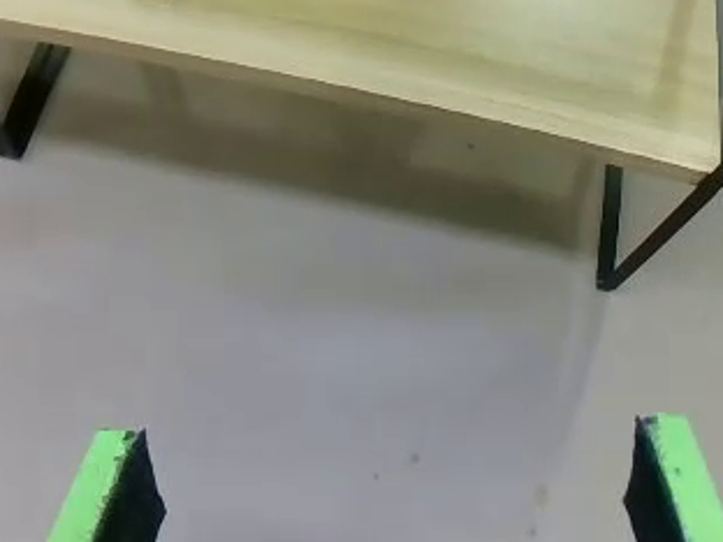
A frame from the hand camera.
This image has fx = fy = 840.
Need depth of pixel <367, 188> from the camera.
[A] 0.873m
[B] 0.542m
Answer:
B
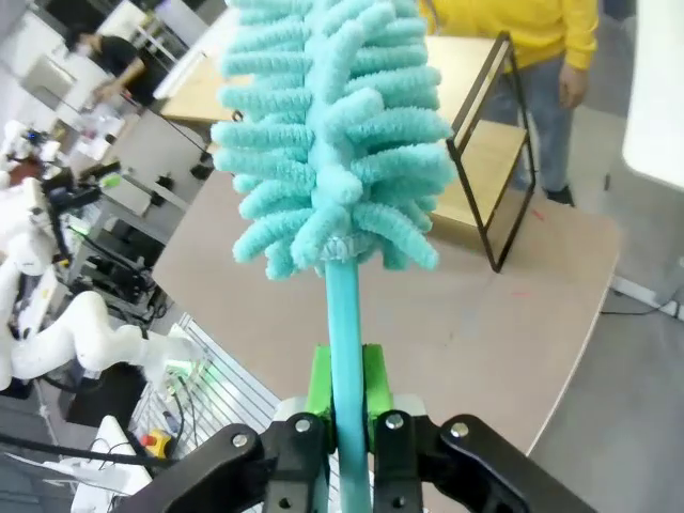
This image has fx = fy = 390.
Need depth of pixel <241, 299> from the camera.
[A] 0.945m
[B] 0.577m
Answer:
A
